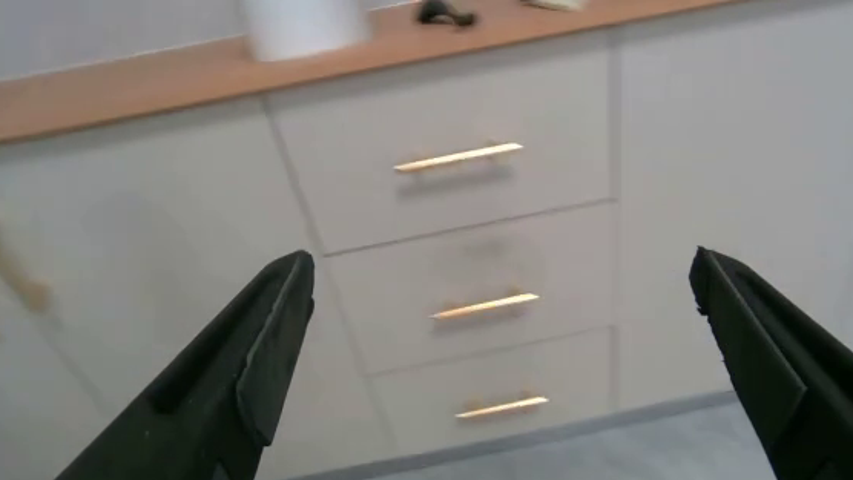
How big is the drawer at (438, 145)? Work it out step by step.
Real size ≈ 38.8 cm
Opposite edges: (296, 173), (607, 113)
Size in the image = √((607 − 296)² + (173 − 113)²) = 317 px
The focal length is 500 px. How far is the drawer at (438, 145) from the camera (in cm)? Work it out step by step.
Distance from the camera = focal length × real size ÷ size in the image = 500 × 38.8 ÷ 317 = 61.2 cm
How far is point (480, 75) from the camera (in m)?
0.572
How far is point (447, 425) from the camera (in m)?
0.898
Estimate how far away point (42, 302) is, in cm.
65.5
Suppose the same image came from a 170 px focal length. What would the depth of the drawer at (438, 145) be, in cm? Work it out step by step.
Distance from the camera = focal length × real size ÷ size in the image = 170 × 38.8 ÷ 317 = 20.8 cm
